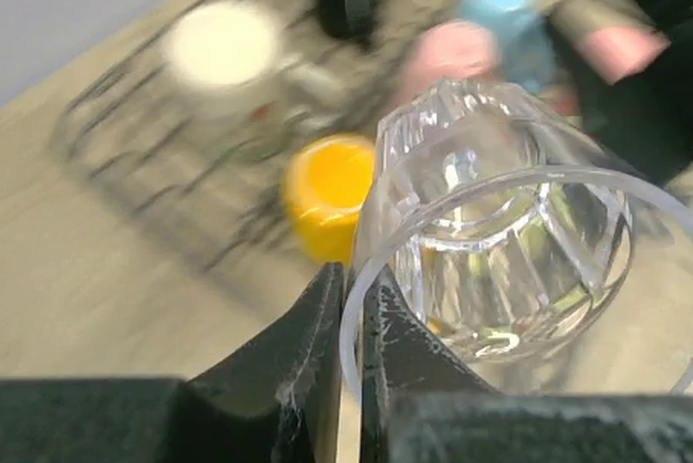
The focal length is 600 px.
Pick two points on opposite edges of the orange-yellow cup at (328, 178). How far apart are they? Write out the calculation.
Physical size ~ 10.9 cm
Edge pixels: (308, 254), (340, 134)
Size in the image = sqrt((340 - 308)**2 + (254 - 134)**2) = 124 px
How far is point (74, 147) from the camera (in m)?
0.577
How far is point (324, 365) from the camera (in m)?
0.087
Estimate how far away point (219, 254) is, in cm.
53.0
